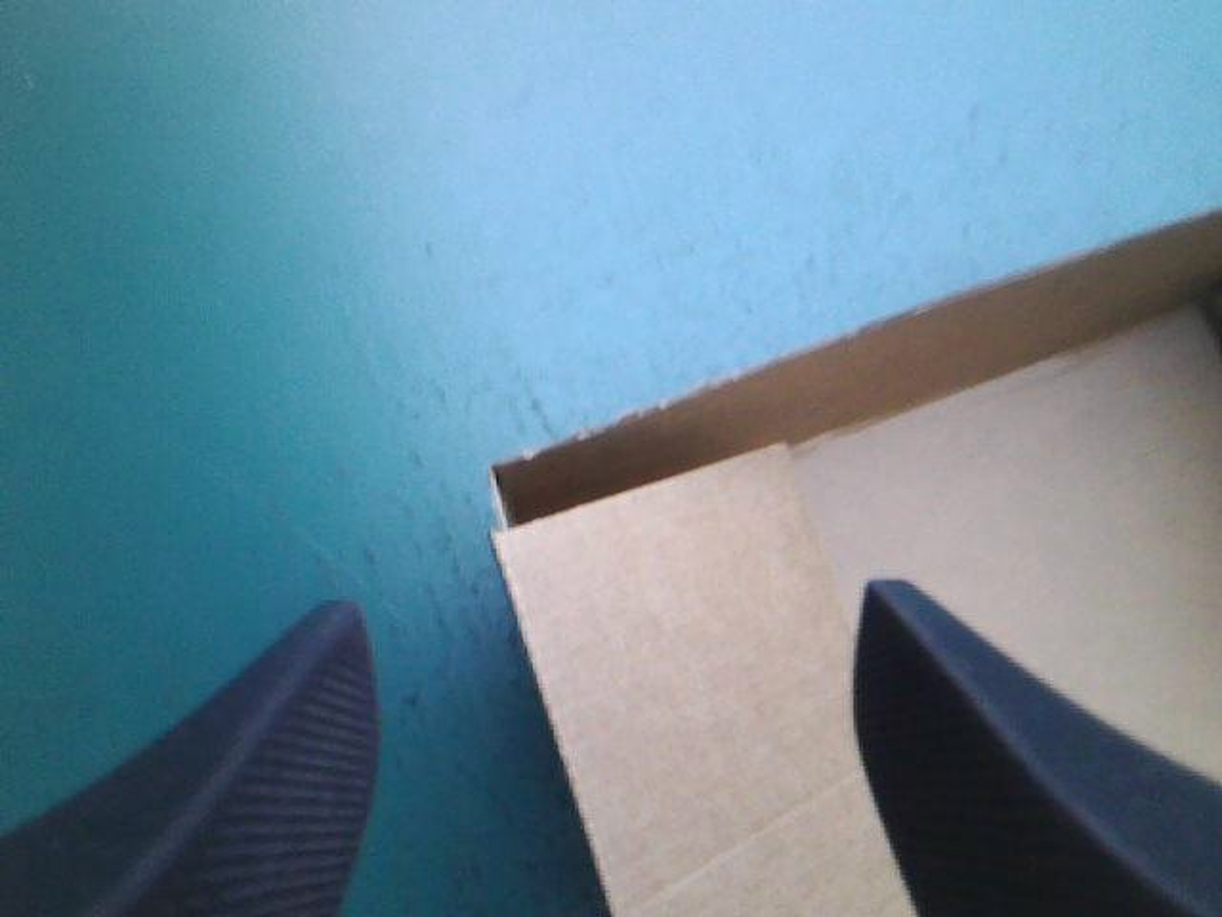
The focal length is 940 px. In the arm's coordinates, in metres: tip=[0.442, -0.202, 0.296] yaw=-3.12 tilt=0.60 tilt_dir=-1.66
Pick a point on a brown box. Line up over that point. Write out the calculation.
Brown box: at (1003, 447)
Spot straight below the gripper: (580, 648)
Gap right in the picture ≈ 0.156 m
Gap up in the picture ≈ 0.066 m
Picture right, in the arm's axes = (cos(yaw), sin(yaw)) = (cos(-3.12), sin(-3.12)) = (-1.000, -0.022)
Picture up, in the arm's axes = (-sin(yaw), cos(yaw)) = (0.022, -1.000)
Move = gap right × picture right + gap up × picture up = 0.156 × (-1.000, -0.022) + 0.066 × (0.022, -1.000) = (-0.155, -0.069) m
New position = tip + move = (0.442, -0.202) + (-0.155, -0.069) = (0.287, -0.271) m
Length of the move = √((-0.155)² + (-0.069)²) = 0.170 m
Lined up already (within 0.02 m)? 0.170 ≥ 0.02, so no
